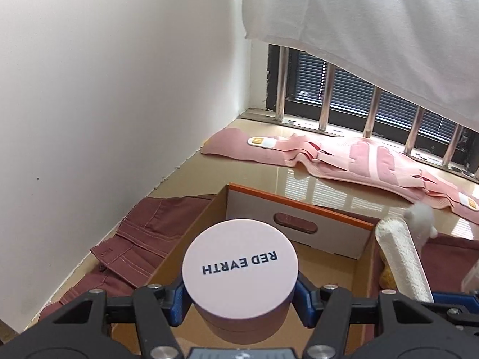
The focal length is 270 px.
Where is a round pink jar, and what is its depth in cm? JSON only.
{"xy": [240, 276], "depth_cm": 11.5}
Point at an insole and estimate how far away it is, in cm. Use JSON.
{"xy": [403, 258], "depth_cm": 18.2}
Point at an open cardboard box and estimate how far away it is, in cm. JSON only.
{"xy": [328, 234], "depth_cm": 37.9}
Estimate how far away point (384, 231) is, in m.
0.200
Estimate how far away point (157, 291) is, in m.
0.105
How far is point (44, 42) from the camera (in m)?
0.203
